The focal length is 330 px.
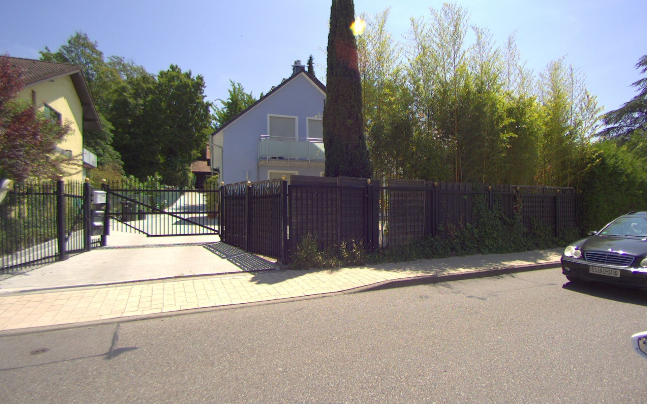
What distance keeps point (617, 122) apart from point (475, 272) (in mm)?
42121

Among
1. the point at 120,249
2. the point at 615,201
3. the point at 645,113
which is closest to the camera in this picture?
the point at 120,249

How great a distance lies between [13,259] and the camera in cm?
721

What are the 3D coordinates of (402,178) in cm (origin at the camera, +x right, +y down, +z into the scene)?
(217, -70, 938)

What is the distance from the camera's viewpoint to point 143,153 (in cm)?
4598

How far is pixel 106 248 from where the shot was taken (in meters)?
8.53

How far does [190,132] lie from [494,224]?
50.0m

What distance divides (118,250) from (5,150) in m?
3.11

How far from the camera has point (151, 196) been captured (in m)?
26.0

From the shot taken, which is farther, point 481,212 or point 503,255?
point 481,212

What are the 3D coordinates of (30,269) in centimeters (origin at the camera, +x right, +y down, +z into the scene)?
(-571, 121, 640)

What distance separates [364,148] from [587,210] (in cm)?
910

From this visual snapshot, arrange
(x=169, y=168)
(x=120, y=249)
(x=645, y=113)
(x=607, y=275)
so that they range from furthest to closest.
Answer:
1. (x=169, y=168)
2. (x=645, y=113)
3. (x=120, y=249)
4. (x=607, y=275)

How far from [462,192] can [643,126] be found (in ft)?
102

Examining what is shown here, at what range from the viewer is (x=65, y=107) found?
71.2ft

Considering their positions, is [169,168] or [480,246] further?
[169,168]

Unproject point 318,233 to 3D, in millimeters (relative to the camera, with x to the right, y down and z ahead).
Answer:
(-166, 639, 7596)

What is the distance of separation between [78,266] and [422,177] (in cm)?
855

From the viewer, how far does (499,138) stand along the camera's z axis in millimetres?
9850

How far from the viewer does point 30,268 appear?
21.5 feet

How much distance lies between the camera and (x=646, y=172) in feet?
44.8

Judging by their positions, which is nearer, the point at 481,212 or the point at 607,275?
the point at 607,275

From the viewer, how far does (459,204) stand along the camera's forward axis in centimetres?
953
